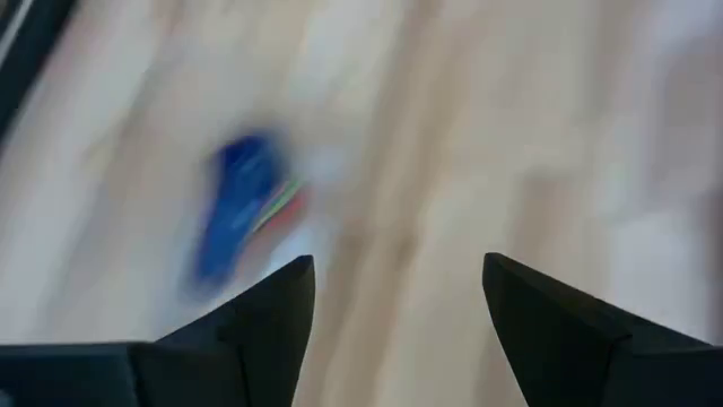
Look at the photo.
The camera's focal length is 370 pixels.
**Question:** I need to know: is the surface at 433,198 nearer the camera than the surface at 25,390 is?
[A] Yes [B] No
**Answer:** B

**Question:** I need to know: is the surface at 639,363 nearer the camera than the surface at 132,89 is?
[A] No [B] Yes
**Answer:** B

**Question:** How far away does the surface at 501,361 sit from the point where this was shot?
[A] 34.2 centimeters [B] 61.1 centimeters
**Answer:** A

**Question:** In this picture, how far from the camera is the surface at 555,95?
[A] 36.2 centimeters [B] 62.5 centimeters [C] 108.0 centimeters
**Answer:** A

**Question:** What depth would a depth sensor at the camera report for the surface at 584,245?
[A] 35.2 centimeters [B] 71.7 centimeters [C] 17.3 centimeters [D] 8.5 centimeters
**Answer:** A

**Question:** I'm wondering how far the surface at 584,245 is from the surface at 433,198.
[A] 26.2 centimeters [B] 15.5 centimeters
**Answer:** B

